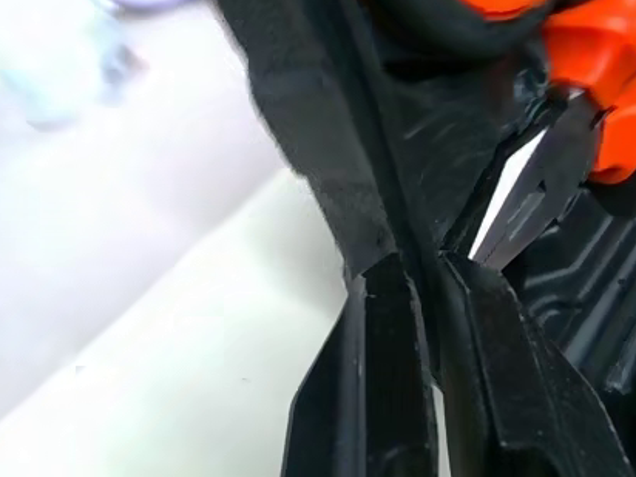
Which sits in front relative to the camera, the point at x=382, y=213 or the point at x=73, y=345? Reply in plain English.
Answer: The point at x=382, y=213.
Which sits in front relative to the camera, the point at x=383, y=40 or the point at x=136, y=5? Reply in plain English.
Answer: The point at x=383, y=40.
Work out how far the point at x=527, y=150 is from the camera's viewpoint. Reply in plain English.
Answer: Roughly 11.4 cm.
